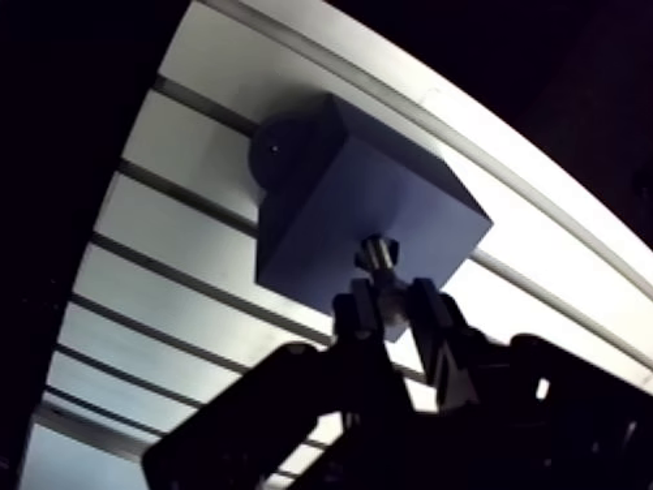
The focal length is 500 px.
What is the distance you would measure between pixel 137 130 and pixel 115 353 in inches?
6.28

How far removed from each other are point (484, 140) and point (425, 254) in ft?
0.30

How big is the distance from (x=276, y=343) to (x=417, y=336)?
17.1 cm

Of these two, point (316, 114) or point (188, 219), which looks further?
point (188, 219)

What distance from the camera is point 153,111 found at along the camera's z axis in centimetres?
23.5

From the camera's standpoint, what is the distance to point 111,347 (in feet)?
1.02

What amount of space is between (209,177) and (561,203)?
0.685 feet

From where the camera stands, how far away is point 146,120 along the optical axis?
0.24m

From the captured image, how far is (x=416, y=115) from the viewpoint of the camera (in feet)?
0.83

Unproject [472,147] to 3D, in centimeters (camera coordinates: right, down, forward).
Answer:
(8.2, -5.4, 26.8)

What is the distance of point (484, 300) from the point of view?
31.6 centimetres

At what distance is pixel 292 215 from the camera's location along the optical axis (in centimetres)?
19.9

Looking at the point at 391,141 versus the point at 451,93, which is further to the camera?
the point at 451,93

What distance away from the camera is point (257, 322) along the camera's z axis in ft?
1.01

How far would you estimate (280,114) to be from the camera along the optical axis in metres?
0.24

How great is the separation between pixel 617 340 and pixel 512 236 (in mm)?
171

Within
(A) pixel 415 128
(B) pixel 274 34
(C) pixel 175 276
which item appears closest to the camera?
(B) pixel 274 34

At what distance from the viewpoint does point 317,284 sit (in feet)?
0.69

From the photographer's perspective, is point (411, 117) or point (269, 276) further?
point (411, 117)

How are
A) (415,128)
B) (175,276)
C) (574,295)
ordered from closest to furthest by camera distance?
(415,128)
(175,276)
(574,295)

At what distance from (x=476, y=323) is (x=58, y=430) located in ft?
1.07

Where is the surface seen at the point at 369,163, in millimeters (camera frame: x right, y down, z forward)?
(16, -31, 186)

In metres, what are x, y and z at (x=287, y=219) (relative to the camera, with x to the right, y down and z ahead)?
(-0.016, -0.010, 0.205)
